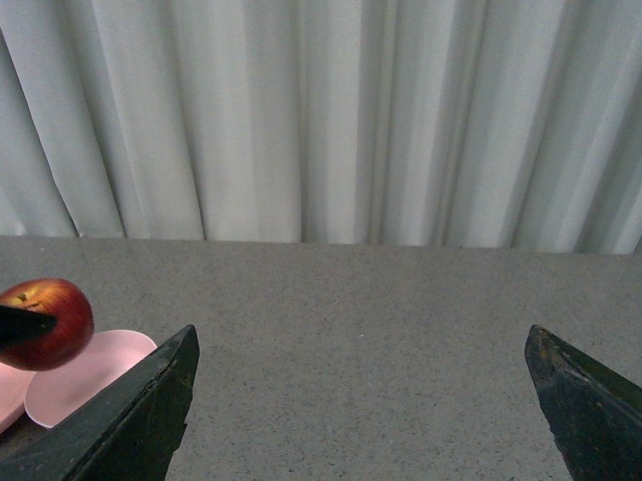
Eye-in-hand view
| sideways move to the apple (inches; count right as positive) | -8.6 |
| sideways move to the plate seen at column 58, row 391 (inches; count right as positive) | -11.1 |
| forward reach from the jaw tips to the plate seen at column 58, row 391 (inches) | 8.0 |
